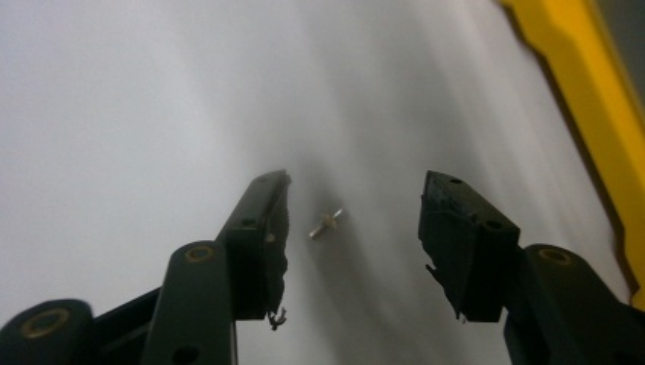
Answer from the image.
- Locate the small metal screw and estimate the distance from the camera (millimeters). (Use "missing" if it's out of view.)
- x=326, y=224, 136 mm
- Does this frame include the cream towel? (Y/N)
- N
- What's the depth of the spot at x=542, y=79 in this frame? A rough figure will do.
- 140 mm
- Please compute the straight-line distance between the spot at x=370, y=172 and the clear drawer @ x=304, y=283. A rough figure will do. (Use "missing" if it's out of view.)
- missing
